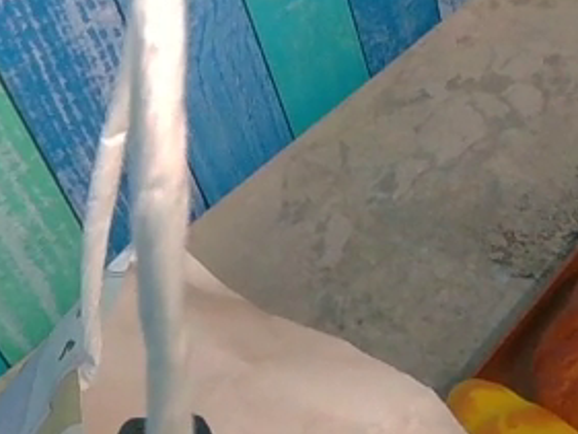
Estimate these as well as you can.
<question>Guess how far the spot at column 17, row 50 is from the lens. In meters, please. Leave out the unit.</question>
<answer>0.480</answer>
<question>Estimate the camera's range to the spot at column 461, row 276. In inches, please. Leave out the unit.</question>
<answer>19.1</answer>
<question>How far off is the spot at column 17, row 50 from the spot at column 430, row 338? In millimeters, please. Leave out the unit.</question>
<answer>298</answer>
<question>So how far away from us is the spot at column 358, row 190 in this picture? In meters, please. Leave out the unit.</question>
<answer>0.569</answer>
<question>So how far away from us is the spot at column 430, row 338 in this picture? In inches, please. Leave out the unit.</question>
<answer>17.9</answer>
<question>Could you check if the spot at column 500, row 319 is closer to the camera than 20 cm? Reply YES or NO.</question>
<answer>NO</answer>
